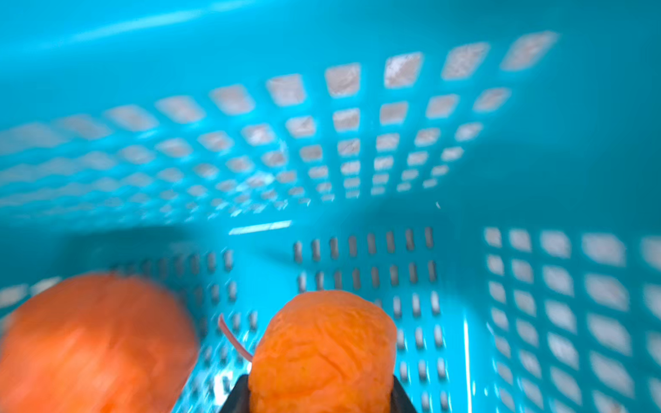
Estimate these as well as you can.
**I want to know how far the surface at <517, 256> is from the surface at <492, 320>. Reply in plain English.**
The real-world distance between the surface at <517, 256> and the surface at <492, 320> is approximately 34 mm.

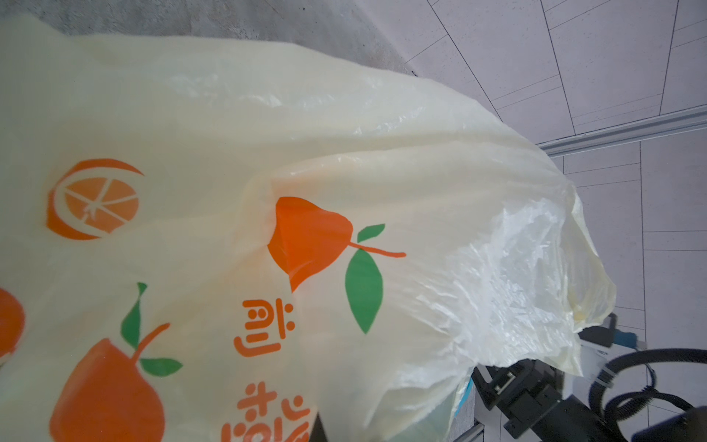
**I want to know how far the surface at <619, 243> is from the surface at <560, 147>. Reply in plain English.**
The real-world distance between the surface at <619, 243> and the surface at <560, 147> is approximately 264 mm.

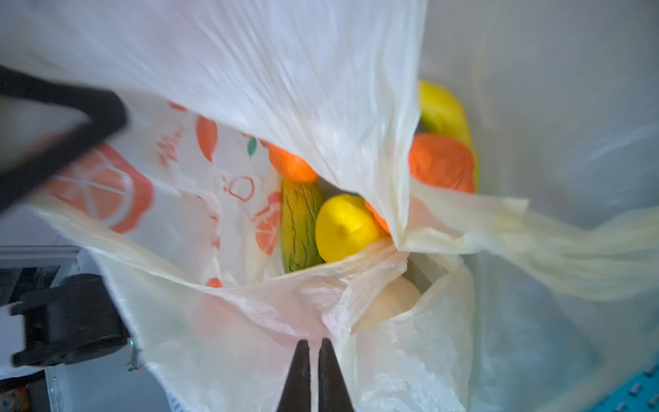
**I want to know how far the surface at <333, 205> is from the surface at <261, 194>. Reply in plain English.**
The real-world distance between the surface at <333, 205> and the surface at <261, 194> is approximately 76 mm.

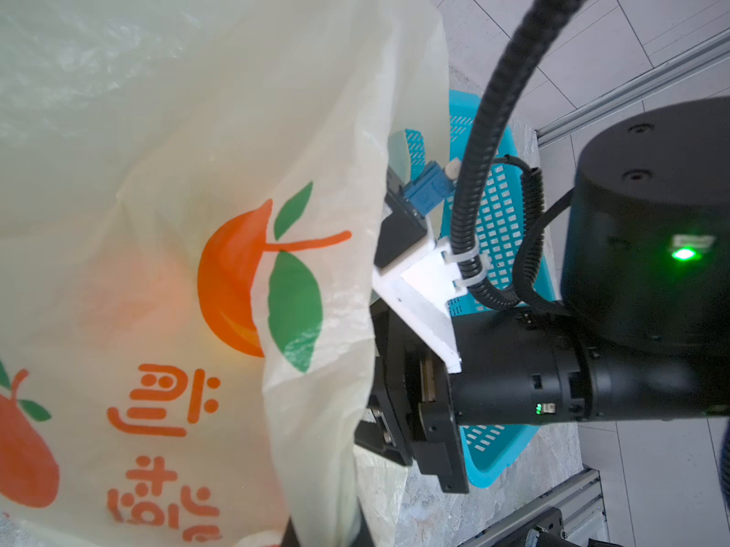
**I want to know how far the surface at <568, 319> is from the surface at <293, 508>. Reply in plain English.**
The real-world distance between the surface at <568, 319> and the surface at <293, 508> is approximately 141 mm.

